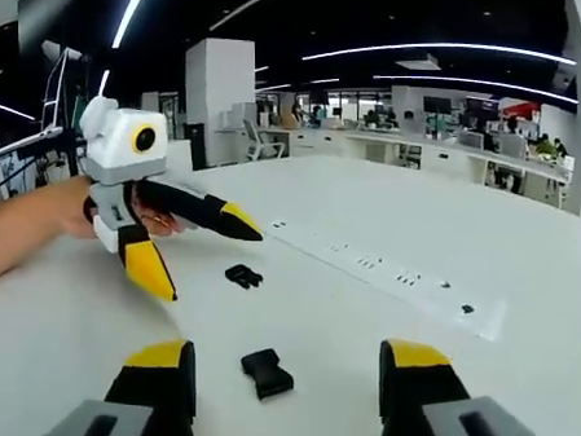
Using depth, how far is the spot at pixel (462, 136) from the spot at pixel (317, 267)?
around 4023mm
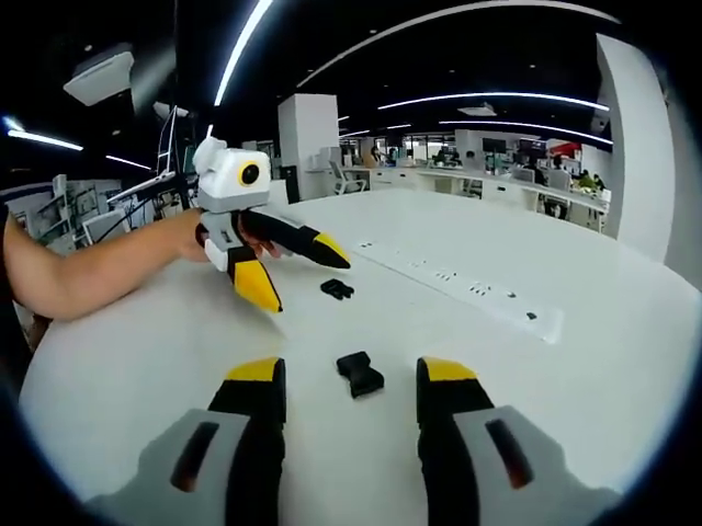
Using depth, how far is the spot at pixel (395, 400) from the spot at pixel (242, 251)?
around 161mm
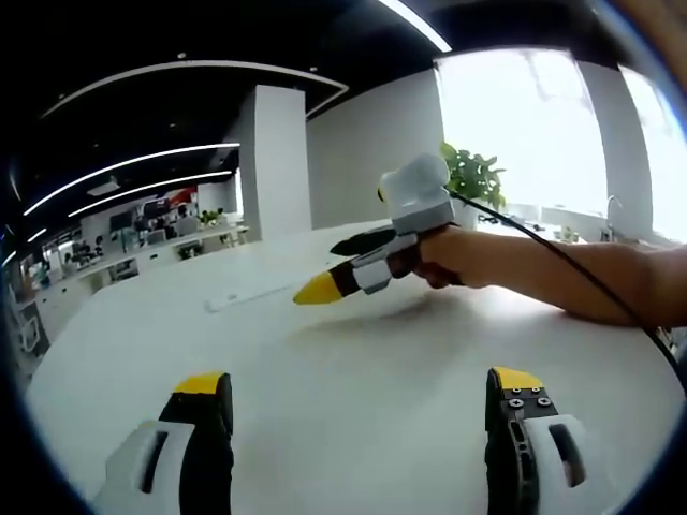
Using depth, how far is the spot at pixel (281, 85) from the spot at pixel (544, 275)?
around 3823mm
